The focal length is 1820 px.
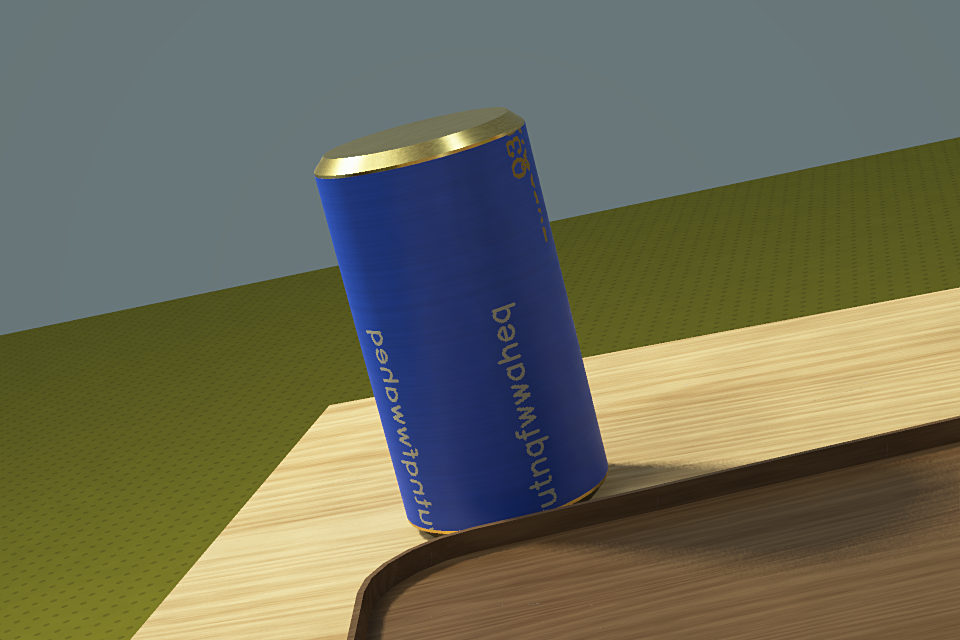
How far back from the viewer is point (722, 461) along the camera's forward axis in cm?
56.7

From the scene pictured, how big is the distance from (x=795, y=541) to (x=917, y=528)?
32 mm

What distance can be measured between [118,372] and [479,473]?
13.745 feet

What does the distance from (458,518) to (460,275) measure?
0.076 metres

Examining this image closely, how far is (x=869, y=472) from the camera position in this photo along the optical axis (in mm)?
518

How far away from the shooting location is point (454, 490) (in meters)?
0.546

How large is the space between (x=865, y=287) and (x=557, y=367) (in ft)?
10.435

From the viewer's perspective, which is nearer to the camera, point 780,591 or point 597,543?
point 780,591

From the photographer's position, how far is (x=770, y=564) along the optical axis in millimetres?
471

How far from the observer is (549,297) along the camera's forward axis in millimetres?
545

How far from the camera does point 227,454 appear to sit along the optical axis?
3603 millimetres

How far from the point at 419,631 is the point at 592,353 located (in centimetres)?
318.6

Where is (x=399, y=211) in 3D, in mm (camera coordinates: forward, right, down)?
(525, -23, -31)

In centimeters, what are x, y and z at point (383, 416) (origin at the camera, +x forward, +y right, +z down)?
(55.9, -3.0, 3.0)

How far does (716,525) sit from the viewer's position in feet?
1.665

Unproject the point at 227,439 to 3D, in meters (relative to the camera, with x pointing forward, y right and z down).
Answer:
(3.715, -0.517, 0.245)

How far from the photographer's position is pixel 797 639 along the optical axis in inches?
16.72

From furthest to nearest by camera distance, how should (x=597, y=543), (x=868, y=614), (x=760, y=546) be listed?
(x=597, y=543)
(x=760, y=546)
(x=868, y=614)

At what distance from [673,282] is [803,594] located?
365.7 cm

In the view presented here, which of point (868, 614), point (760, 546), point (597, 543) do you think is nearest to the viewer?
point (868, 614)

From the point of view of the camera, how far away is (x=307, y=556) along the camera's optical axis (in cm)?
57.7

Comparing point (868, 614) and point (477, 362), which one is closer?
point (868, 614)
